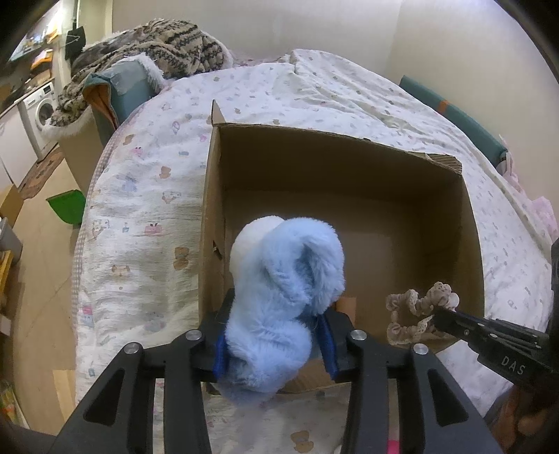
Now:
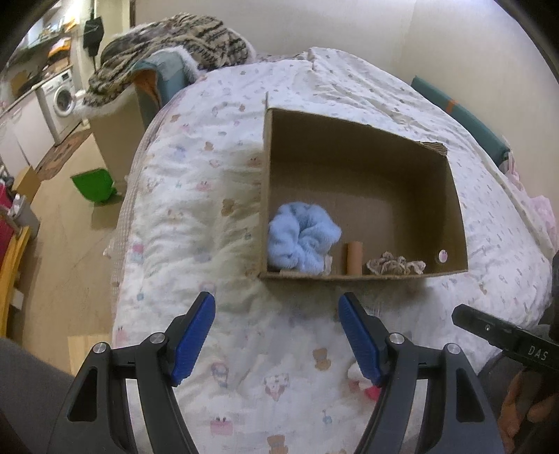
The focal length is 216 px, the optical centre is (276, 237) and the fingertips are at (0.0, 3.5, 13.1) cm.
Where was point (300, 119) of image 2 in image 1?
[261, 136]
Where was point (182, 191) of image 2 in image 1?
[128, 237]
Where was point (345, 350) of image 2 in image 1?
[331, 428]
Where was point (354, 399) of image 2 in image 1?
out of view
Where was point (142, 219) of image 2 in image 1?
[88, 274]
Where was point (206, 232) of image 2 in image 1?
[157, 291]
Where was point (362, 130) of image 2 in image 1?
[346, 143]
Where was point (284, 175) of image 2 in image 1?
[247, 210]
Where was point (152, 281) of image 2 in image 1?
[101, 356]
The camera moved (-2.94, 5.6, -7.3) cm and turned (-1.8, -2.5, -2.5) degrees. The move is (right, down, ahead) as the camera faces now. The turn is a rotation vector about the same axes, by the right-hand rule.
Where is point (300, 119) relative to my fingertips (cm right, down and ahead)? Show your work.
Same point in image 1: (261, 136)
Lens distortion: too large to triangulate
Estimated depth ≈ 22.6 cm
Right of the camera ≈ 2.9 cm
Down from the camera ≈ -14.0 cm
Offset = (right, down, depth) − fingertips = (2.9, -14.0, 22.6) − (0.0, 3.5, 13.1) = (2.9, -17.5, 9.5) cm
Between the fingers? no
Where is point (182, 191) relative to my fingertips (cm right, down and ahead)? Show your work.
Same point in image 1: (128, 237)
Lens distortion: too large to triangulate
Estimated depth ≈ 30.5 cm
Right of the camera ≈ -14.5 cm
Down from the camera ≈ -7.1 cm
Offset = (right, down, depth) − fingertips = (-14.5, -7.1, 30.5) − (0.0, 3.5, 13.1) = (-14.5, -10.6, 17.4) cm
Between the fingers? no
